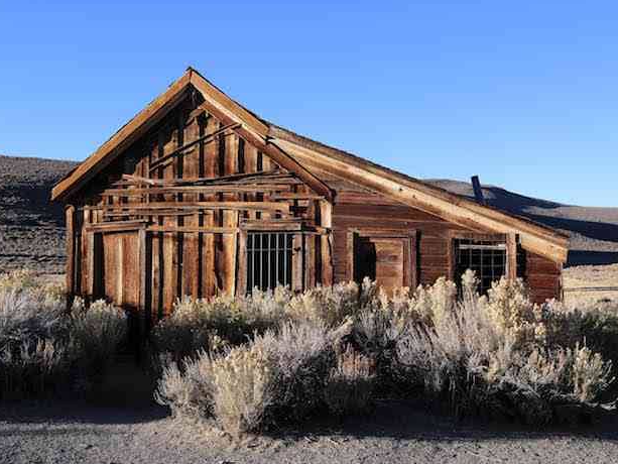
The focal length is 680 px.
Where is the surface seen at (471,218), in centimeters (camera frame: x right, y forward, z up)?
(262, 1109, 22)

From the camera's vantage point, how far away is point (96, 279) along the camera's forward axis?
12.1 meters

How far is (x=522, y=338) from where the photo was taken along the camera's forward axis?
283 inches

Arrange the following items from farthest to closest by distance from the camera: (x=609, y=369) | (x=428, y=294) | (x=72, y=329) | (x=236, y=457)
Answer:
(x=428, y=294) → (x=72, y=329) → (x=609, y=369) → (x=236, y=457)

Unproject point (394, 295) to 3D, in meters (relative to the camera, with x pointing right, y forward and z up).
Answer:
(1.34, 10.72, -0.99)

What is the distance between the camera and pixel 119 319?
1006cm

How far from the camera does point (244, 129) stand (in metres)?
11.6

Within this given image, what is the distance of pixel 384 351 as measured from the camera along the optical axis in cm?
789

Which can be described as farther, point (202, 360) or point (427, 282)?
point (427, 282)

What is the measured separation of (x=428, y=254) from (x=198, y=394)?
224 inches

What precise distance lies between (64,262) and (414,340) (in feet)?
94.4

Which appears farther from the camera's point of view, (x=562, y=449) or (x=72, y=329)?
(x=72, y=329)

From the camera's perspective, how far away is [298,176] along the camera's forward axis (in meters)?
11.4

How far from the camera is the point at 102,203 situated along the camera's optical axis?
1213 cm

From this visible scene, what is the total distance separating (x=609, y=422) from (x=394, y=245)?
4.72 meters

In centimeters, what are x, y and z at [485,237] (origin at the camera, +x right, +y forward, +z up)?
(284, 1104, -9)

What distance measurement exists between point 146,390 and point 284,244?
3.70 metres

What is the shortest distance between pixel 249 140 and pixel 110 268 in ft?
11.1

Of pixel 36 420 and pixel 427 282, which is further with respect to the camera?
pixel 427 282

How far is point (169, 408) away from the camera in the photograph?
24.7 ft

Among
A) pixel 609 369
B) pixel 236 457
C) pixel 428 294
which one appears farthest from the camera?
pixel 428 294

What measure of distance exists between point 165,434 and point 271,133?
608 cm

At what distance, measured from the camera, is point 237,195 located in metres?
11.5
